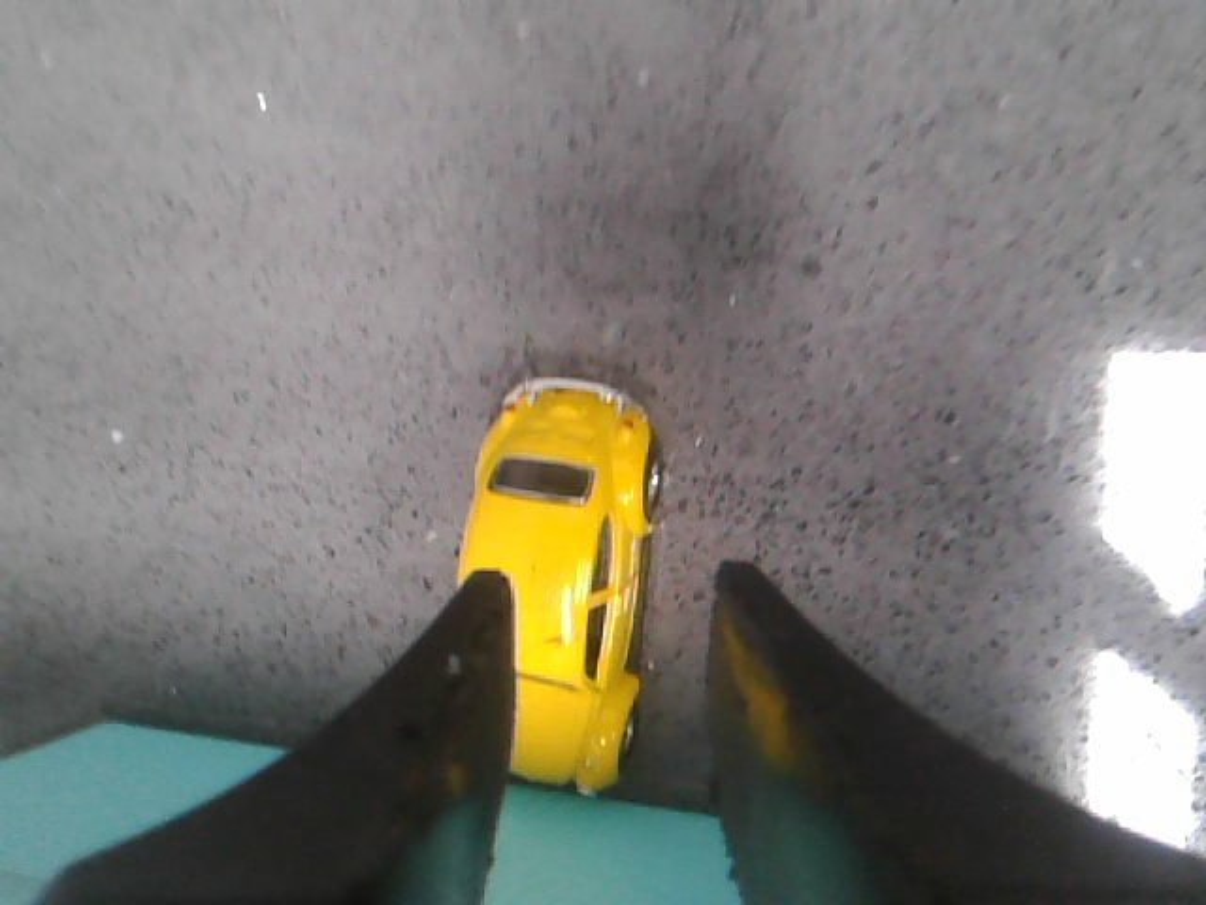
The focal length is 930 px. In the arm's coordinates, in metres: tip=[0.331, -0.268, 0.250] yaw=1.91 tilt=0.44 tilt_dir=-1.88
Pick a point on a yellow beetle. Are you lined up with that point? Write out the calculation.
Yellow beetle: at (568, 481)
Spot straight below the gripper: (768, 507)
Gap right in the image ≈ -0.044 m
Gap up in the image ≈ 0.006 m
Image right, in the arm's axes = (cos(yaw), sin(yaw)) = (cos(1.91), sin(1.91)) = (-0.333, 0.943)
Image up, in the arm's axes = (-sin(yaw), cos(yaw)) = (-0.943, -0.333)
Move = gap right × image right + gap up × image up = -0.044 × (-0.333, 0.943) + 0.006 × (-0.943, -0.333) = (0.009, -0.043) m
Target = tip + move = (0.331, -0.268) + (0.009, -0.043) = (0.340, -0.311) m
Length of the move = √(0.009² + (-0.043)²) = 0.044 m
Lined up (within 0.02 m)? 0.044 ≥ 0.02, so no
